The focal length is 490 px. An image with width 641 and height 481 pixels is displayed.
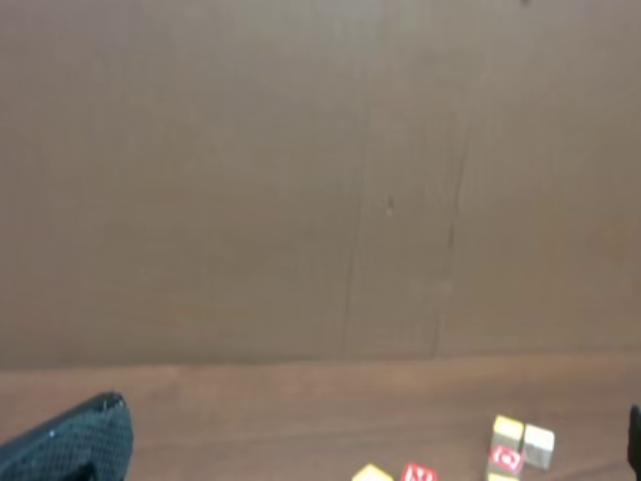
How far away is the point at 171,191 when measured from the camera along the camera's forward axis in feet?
2.097

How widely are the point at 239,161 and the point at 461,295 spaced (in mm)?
378

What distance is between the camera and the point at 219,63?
1.977ft

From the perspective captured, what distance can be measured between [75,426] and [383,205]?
0.610 m

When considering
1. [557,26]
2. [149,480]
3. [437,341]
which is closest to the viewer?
[149,480]

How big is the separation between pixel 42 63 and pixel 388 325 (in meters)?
0.541

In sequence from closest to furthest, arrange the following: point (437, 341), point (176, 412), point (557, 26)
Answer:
point (176, 412) → point (557, 26) → point (437, 341)

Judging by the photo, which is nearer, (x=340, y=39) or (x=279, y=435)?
(x=279, y=435)

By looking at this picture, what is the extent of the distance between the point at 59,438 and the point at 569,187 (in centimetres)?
76.0

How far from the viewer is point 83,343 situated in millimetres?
678

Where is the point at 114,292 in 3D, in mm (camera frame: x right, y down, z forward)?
(-264, 68, 665)

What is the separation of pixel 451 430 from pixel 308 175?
0.368m

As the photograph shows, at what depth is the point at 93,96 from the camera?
1.965ft

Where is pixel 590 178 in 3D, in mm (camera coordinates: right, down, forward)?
(414, -96, 703)

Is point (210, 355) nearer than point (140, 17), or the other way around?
point (140, 17)

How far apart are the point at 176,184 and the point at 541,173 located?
510 mm

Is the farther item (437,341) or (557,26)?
(437,341)

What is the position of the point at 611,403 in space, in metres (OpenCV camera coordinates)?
(0.409, 0.229, 0.635)

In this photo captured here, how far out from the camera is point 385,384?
660 millimetres

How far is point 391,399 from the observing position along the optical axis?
0.629m

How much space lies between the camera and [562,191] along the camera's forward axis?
704 mm

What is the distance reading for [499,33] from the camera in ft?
2.068

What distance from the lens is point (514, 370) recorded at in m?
0.711
